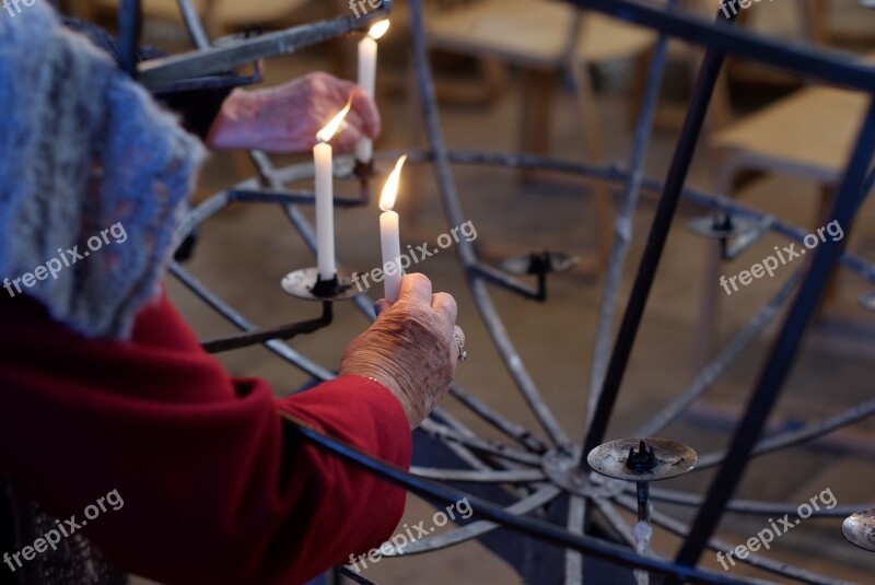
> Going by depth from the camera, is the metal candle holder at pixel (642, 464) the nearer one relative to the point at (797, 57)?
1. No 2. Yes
1
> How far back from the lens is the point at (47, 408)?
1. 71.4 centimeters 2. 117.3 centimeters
2
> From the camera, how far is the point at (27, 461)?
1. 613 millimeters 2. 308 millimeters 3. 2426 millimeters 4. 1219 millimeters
4
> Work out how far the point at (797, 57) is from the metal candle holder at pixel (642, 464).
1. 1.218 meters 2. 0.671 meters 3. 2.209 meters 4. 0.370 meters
4
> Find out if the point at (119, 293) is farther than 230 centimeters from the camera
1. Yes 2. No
2
